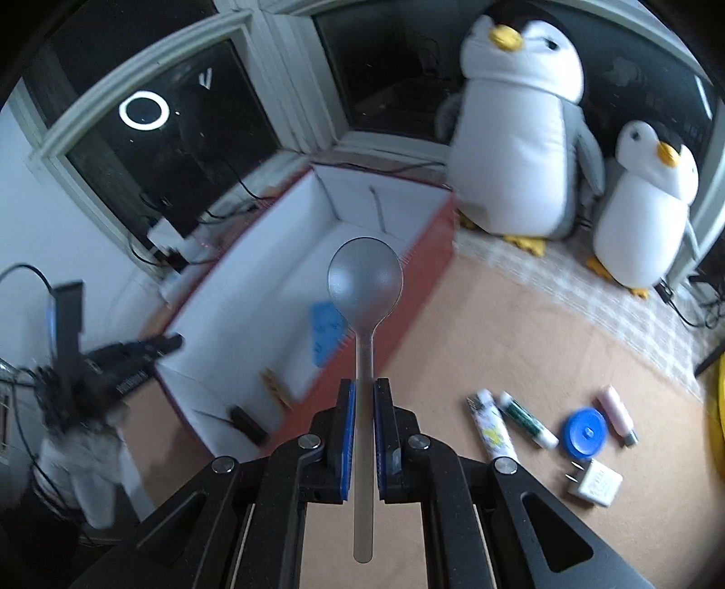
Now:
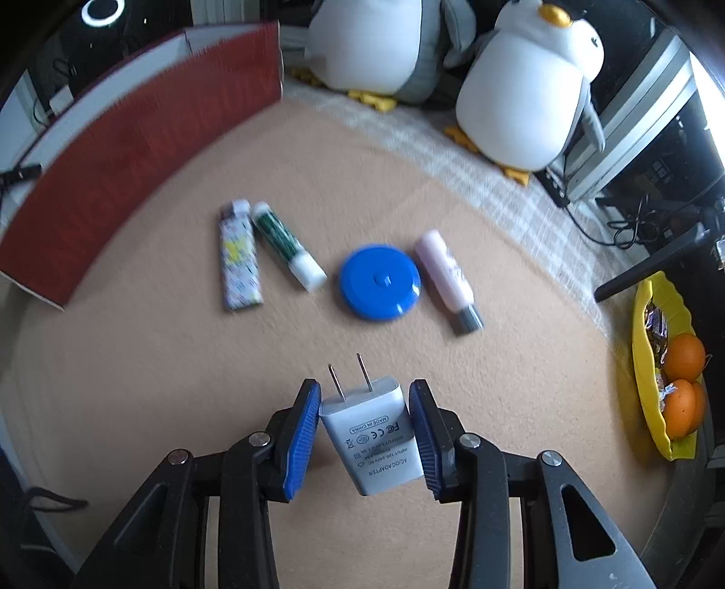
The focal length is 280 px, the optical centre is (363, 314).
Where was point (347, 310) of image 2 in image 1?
[567, 456]
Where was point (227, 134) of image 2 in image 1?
[424, 305]
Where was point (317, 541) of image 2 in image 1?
out of view
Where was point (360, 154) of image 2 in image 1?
[546, 318]
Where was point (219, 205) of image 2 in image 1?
[461, 393]
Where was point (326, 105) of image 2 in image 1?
[495, 257]
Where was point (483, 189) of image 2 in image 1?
[624, 319]
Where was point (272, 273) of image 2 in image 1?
[519, 443]
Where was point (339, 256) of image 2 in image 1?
[558, 419]
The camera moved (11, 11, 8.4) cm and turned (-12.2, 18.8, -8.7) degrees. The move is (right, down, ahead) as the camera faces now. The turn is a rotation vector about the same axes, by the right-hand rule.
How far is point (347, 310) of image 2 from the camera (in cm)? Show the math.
In image 1: (567, 456)
Lens distortion: too large to triangulate
Estimated depth ≈ 17.8 cm
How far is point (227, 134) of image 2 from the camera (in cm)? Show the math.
In image 1: (424, 305)
Lens distortion: too large to triangulate
Estimated depth ≈ 21.3 cm
